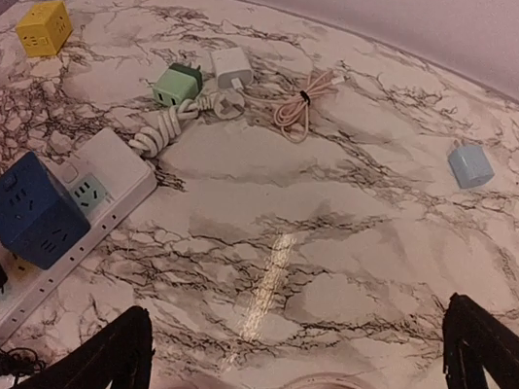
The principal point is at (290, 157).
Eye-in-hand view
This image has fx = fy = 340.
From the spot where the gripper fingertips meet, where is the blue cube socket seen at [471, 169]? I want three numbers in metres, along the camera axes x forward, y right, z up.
[0.238, 0.197, 0.039]

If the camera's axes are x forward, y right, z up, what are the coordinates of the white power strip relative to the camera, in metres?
[0.272, -0.144, -0.017]

